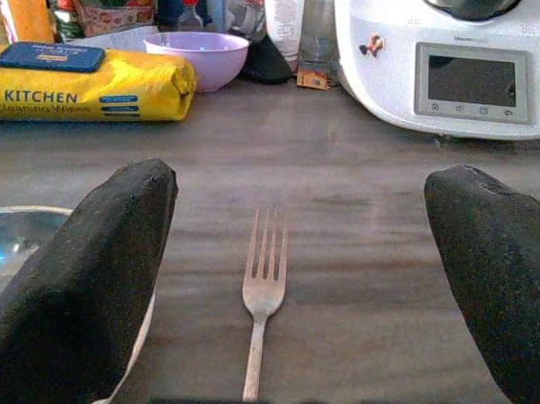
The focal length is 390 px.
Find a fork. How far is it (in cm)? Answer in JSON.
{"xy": [261, 299], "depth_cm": 19.8}
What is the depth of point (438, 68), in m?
0.398
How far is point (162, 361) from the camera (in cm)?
16.6
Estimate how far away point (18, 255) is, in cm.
19.5
